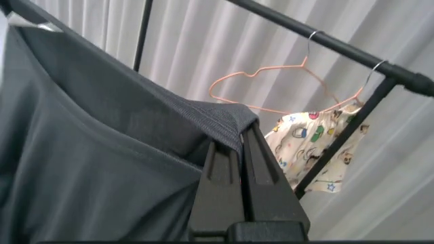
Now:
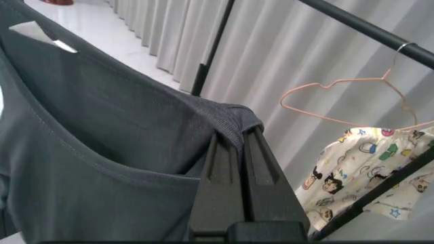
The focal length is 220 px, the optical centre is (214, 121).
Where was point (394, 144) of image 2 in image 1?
[320, 125]
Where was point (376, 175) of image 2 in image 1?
[310, 156]
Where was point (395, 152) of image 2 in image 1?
[322, 132]
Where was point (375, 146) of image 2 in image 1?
[305, 130]
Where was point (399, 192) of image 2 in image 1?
[331, 167]
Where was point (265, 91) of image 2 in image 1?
[202, 91]
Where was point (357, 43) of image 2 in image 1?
[278, 37]
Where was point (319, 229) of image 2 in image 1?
hidden
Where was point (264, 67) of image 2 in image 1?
[197, 68]
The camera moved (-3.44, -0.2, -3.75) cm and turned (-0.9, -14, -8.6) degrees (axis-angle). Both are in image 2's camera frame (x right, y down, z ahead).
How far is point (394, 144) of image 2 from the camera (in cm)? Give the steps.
In image 1: (320, 125)
Lens distortion: small
Corrected for the turn = (320, 125) rotated by (0.9, 14, 8.6) degrees = (394, 145)
Disparity in y = 145 - 144 = 1 px, too small to triangulate
Depth ≈ 46.5 cm
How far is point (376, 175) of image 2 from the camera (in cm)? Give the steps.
In image 1: (310, 156)
Lens distortion: small
Corrected for the turn = (310, 156) rotated by (0.9, 14, 8.6) degrees = (375, 178)
Disparity in y = 178 - 175 = 3 px, too small to triangulate
Depth ≈ 53.6 cm
